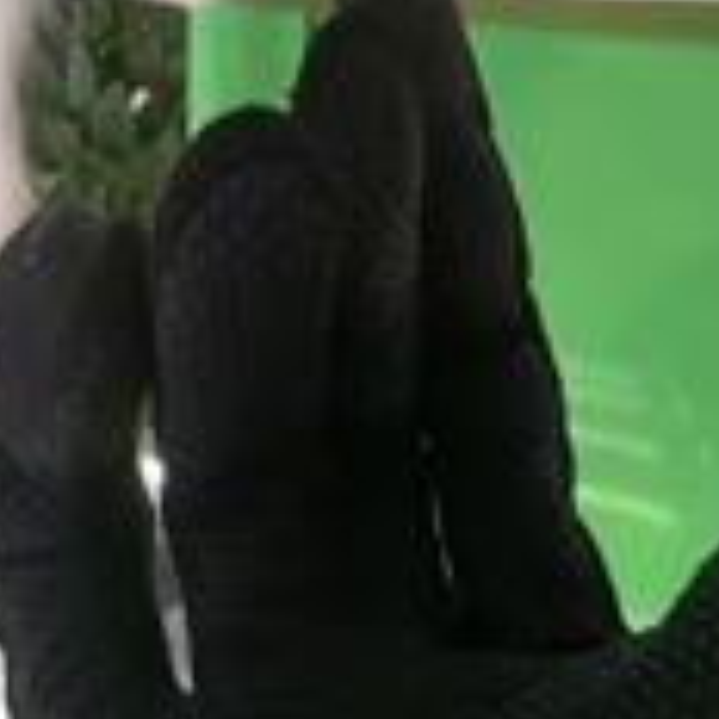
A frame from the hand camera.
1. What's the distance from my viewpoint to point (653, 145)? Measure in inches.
approximately 41 in
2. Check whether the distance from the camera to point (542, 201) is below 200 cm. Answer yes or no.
yes
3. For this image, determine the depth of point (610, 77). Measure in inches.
approximately 42 in
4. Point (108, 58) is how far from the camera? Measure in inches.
approximately 110 in
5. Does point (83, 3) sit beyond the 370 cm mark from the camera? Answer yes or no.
no
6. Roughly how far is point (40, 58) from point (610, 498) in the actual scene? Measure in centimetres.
approximately 264 cm
